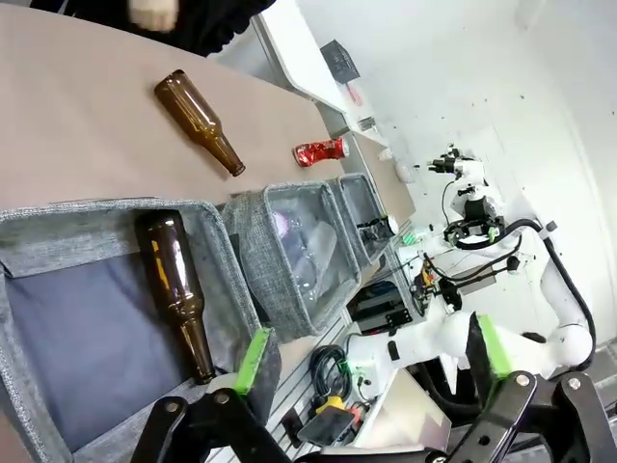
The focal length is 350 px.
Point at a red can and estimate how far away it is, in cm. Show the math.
Location: (320, 150)
Opposite edges: (295, 158), (348, 145)
Span in the image = sqrt((348 - 295)**2 + (158 - 145)**2) = 55 px
Physical span ~ 12.9 cm
Depth = focal length * physical span / span in the image = 350 * 12.9 / 55 = 82.1 cm
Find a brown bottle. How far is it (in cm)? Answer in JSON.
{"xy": [175, 290], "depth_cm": 34.3}
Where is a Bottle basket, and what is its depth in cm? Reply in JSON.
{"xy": [58, 236], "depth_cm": 26.7}
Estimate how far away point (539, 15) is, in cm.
233.5
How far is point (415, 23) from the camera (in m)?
2.74
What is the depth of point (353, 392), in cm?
91.2
